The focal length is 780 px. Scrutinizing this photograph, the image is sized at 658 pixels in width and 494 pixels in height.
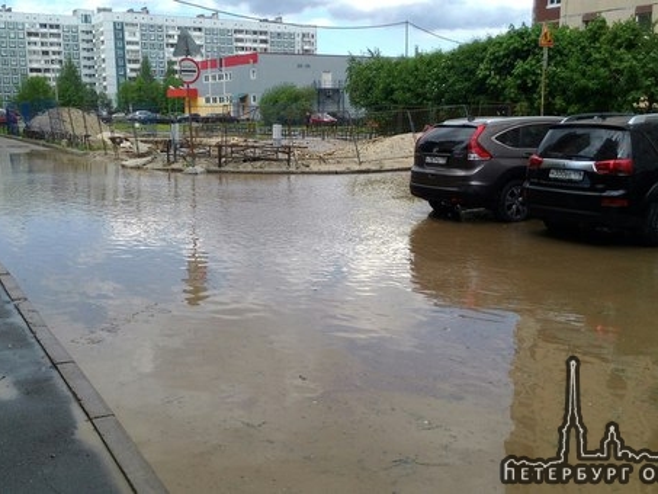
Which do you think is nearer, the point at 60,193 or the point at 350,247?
the point at 350,247

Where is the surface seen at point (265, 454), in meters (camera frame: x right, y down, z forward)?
(-0.35, 1.14, 4.25)

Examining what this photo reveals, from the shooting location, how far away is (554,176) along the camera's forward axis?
33.7ft

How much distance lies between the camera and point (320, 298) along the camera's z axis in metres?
7.62

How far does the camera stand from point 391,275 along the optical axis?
8694mm

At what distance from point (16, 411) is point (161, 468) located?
1186 mm

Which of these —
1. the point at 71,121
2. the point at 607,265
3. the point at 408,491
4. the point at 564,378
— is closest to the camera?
the point at 408,491

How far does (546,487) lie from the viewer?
4005 millimetres

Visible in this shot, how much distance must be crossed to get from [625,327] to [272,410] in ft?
11.1

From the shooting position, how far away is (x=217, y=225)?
1213 centimetres

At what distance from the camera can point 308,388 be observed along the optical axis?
17.2ft

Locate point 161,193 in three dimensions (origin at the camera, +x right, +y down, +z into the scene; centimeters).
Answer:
(-359, -114, 1660)

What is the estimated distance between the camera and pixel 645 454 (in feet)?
14.0

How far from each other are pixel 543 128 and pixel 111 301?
313 inches

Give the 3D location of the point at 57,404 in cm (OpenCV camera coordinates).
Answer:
(-169, 98, 479)

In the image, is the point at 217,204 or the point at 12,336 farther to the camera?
the point at 217,204

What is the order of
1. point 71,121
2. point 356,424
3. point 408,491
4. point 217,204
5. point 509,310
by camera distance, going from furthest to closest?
point 71,121 > point 217,204 > point 509,310 > point 356,424 > point 408,491

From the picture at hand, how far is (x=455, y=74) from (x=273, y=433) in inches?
1189

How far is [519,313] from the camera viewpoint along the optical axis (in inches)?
281

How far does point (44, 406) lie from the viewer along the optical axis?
4.77 meters

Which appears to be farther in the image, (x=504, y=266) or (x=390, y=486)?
(x=504, y=266)

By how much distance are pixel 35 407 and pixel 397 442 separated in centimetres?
223

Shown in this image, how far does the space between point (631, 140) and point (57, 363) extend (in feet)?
24.3
